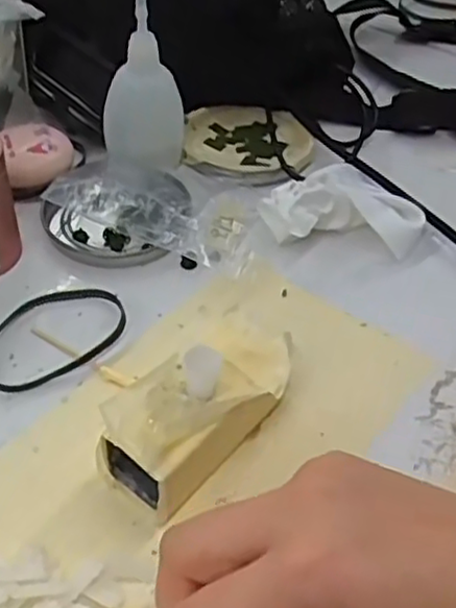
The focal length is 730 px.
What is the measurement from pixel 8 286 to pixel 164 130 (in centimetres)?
13.0

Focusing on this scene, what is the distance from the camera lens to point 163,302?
1.158 ft

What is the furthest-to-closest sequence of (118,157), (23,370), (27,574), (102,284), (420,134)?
(420,134) > (118,157) > (102,284) > (23,370) > (27,574)

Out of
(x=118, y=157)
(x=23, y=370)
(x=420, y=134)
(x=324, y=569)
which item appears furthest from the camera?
(x=420, y=134)

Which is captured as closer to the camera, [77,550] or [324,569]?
[324,569]

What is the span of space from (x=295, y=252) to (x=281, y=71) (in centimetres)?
14.3

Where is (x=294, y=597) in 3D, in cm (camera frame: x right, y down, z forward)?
(1.7, 7.4, 18.7)

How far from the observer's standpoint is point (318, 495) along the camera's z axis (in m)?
0.210

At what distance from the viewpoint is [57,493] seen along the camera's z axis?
0.282 metres

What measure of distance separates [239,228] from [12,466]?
0.543 ft

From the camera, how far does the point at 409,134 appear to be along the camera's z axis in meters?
0.471

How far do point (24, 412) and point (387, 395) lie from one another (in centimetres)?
15.6

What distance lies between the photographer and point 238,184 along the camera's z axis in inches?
16.19

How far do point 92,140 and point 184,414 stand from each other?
22.7cm

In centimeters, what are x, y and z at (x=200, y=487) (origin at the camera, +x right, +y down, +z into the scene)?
(-1.1, 7.1, 28.2)

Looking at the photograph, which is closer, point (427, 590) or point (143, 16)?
point (427, 590)

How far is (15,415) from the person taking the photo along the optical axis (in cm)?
30.3

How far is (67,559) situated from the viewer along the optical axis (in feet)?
0.854

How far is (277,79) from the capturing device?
1.506 ft

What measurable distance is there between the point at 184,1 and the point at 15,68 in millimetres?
113

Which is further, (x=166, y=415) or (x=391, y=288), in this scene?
(x=391, y=288)

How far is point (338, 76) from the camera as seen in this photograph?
47.5cm

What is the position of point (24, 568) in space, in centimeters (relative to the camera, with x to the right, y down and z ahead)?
(-7.1, 9.2, 25.4)
